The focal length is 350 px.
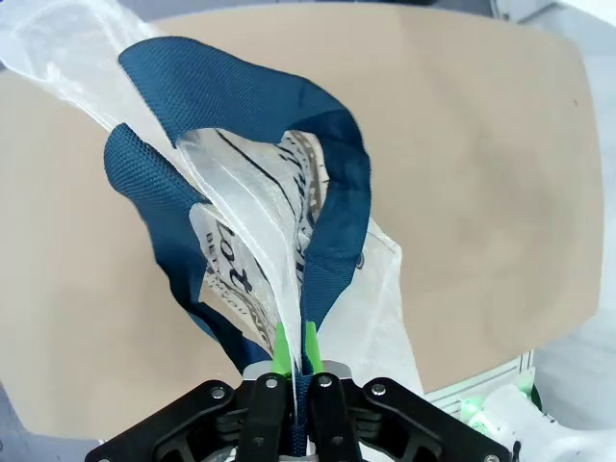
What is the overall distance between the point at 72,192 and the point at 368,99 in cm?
40.6

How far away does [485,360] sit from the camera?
534 mm

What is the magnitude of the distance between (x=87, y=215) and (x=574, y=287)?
83.7 centimetres

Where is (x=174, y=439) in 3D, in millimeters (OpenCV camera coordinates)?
(-36, 54, 78)

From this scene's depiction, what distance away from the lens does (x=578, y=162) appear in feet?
1.64

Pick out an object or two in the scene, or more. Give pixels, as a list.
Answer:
- navy strap handle (331, 232)

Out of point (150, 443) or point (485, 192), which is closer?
point (150, 443)

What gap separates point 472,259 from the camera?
494mm

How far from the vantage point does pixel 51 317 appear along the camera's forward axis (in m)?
0.40

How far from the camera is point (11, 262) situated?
37.7 centimetres

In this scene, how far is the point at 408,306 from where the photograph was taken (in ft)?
1.61

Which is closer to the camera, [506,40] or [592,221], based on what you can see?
[506,40]

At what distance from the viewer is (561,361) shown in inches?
30.84

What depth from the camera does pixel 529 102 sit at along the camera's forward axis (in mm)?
464

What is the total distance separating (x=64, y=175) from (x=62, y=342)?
24.0 cm

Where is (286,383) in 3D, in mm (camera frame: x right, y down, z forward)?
(-7, 45, 101)

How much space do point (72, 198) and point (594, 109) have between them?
2.958ft

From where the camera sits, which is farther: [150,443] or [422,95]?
[422,95]
